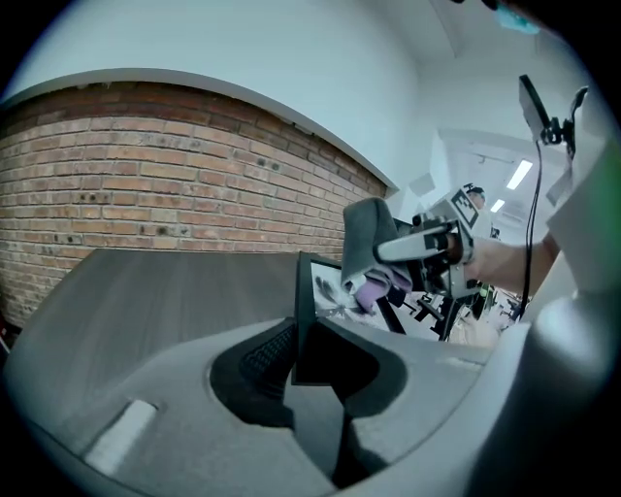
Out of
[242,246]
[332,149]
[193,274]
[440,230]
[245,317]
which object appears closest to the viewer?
[440,230]

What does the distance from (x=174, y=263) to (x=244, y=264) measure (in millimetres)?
285

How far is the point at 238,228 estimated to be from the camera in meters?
0.66

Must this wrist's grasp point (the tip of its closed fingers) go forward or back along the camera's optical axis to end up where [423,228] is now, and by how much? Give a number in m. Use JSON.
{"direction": "forward", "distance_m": 0.098}

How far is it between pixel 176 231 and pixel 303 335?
699 millimetres

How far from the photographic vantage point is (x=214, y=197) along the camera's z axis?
1.803 ft

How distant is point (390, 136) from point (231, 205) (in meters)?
1.16

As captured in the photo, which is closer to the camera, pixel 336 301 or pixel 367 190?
pixel 336 301

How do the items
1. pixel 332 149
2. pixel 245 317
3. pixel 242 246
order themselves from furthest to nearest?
pixel 332 149 > pixel 242 246 > pixel 245 317

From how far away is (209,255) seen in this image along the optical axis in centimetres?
58.1

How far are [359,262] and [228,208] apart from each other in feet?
2.07

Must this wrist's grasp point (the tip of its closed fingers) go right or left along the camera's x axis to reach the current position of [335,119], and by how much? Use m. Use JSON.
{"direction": "right", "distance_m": 0.115}

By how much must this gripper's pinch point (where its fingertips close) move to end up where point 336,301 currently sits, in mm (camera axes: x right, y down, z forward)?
(19, 3, 35)

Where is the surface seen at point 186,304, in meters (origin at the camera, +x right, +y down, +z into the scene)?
(-0.334, 0.156, 0.312)

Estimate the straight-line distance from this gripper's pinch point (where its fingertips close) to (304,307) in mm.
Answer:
20

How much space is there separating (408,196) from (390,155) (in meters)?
0.43

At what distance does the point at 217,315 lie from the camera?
323 mm

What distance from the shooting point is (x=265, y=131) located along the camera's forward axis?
1.823 feet

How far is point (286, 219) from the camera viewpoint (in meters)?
0.80

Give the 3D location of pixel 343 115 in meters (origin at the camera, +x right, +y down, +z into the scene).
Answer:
(0.174, -0.683, 0.606)

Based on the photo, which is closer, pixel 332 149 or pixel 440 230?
pixel 440 230

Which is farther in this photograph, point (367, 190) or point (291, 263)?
point (367, 190)

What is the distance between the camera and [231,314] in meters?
0.34

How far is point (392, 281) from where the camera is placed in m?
0.19

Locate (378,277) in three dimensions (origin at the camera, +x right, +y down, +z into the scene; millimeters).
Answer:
(89, 40, 180)

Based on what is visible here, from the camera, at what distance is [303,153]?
70.2cm

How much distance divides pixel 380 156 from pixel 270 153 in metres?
0.74
